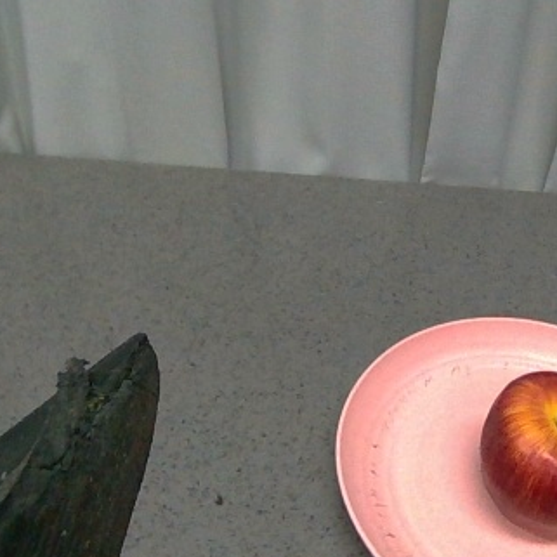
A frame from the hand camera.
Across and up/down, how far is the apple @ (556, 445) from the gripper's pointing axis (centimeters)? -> right: 8.1; down: 19.9
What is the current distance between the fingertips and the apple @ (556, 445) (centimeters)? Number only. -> 27.2
